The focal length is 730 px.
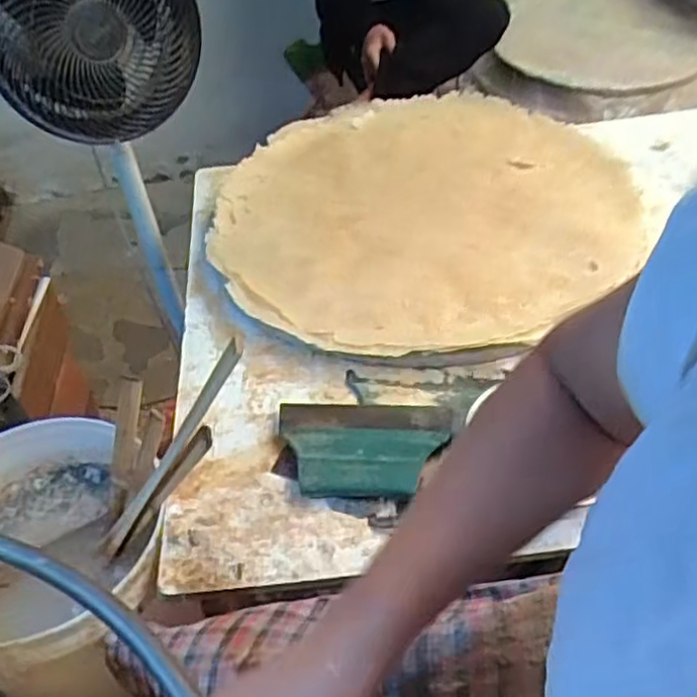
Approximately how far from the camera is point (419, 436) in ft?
2.620

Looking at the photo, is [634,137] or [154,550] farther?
[634,137]

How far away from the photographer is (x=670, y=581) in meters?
0.257

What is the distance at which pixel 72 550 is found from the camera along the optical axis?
2.729 feet

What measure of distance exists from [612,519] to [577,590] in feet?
0.142

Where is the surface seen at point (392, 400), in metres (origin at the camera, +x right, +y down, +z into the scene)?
(0.052, 0.062, 0.862)

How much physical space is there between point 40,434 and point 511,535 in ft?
2.123

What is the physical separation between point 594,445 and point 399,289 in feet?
1.846

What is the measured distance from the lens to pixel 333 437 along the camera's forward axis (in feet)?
2.635

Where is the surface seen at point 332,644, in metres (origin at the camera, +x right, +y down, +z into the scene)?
(-0.009, 0.164, 0.401)

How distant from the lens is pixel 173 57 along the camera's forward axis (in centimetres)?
102.5

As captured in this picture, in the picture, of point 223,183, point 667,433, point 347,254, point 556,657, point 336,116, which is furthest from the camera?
point 336,116

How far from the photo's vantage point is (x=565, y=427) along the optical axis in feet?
1.363

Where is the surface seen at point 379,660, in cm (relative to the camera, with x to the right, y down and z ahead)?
(1.6, 16.3, 37.9)

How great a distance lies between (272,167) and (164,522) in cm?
65.4

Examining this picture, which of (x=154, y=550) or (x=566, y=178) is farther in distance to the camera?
(x=566, y=178)

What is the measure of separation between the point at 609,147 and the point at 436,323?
0.490 m

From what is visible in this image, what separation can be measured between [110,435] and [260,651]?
0.401 metres

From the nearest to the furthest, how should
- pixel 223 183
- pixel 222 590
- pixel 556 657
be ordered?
pixel 556 657 < pixel 222 590 < pixel 223 183

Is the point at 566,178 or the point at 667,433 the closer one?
the point at 667,433

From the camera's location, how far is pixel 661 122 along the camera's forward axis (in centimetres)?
121.6

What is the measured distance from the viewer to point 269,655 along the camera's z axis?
574 millimetres

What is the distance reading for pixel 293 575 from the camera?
707 mm
